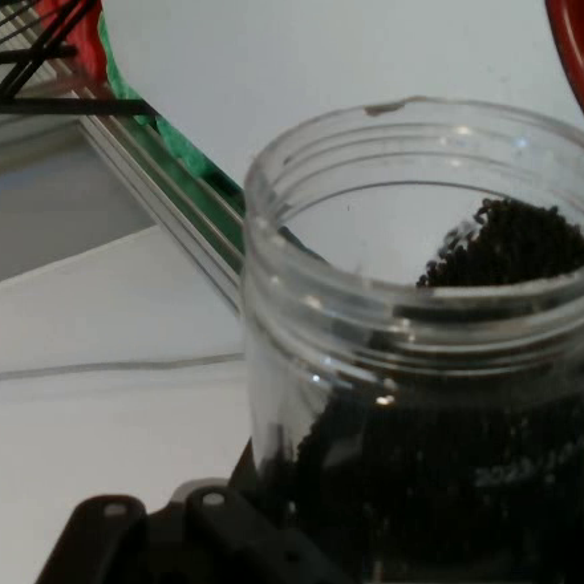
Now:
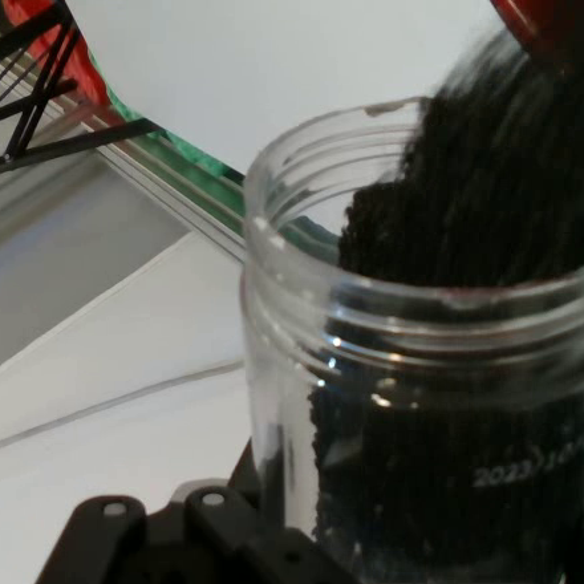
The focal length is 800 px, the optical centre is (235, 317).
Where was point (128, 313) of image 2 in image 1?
[73, 288]
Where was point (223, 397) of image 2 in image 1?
[150, 392]
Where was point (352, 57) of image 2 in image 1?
[371, 88]
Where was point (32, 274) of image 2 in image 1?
out of view
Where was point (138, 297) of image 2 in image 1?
[88, 275]
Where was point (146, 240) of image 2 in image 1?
[109, 221]
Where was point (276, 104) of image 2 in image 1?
[282, 116]
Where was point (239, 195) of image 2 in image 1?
[213, 200]
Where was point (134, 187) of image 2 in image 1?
[109, 167]
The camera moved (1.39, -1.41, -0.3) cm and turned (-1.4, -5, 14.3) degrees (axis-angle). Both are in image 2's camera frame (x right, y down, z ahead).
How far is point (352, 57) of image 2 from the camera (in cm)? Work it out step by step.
Match in image 1: (371, 88)
Lens distortion: small
With the camera's turn undone = (371, 88) rotated by (1.4, 5, -14.3) degrees = (379, 27)
Disparity in y = 27 - 57 = -30 px
Pixels from centre = 27 - 317 = -290 px
Depth = (focal length * move down - pixels from centre * move ahead) / disparity = (800 * (-1.41) - (-290) * (-0.3)) / (-30) = (-1128 - 87) / (-30) = -1215 / (-30) = 40.5 cm
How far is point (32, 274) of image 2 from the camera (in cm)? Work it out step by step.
Match in image 1: out of view, so can't triangulate
Depth by eye: about 102.0 cm
